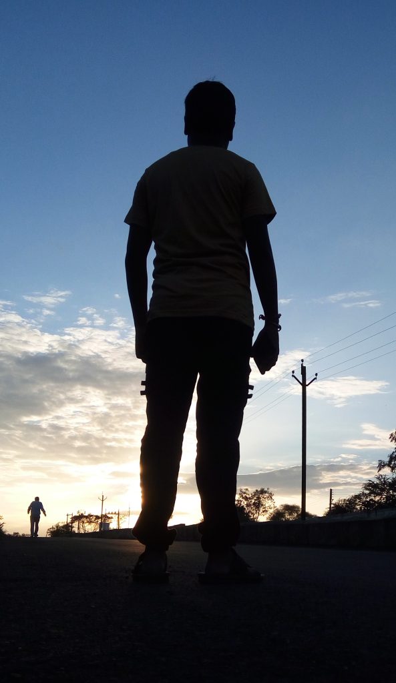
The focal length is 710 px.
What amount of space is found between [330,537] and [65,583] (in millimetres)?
11111

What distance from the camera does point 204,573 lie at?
3.09 m

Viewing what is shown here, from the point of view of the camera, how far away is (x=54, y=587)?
109 inches

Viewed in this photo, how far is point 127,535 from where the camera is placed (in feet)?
123

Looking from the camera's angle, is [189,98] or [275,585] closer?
[275,585]

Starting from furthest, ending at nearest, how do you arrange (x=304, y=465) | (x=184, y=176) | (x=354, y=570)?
(x=304, y=465), (x=354, y=570), (x=184, y=176)

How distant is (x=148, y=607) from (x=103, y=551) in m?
4.18

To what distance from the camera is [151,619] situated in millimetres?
1945

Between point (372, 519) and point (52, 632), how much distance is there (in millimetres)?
10565

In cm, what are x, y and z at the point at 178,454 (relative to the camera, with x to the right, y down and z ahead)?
(-9, 53, 328)

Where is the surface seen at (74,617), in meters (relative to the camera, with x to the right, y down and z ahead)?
(-0.34, 0.77, 1.97)

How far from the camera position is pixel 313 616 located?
2043 millimetres

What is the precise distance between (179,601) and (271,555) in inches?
198

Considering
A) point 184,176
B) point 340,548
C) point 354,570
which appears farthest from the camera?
point 340,548

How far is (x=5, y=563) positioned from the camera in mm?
4199

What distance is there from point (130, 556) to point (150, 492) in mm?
2494

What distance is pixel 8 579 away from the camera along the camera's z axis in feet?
10.2

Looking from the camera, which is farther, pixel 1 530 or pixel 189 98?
pixel 1 530

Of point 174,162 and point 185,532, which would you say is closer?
point 174,162

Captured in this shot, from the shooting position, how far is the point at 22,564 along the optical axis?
4.16m

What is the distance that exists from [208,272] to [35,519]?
32875 millimetres

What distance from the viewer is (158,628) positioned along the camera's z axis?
5.90 ft

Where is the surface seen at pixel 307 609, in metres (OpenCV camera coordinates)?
(0.34, 0.83, 2.19)
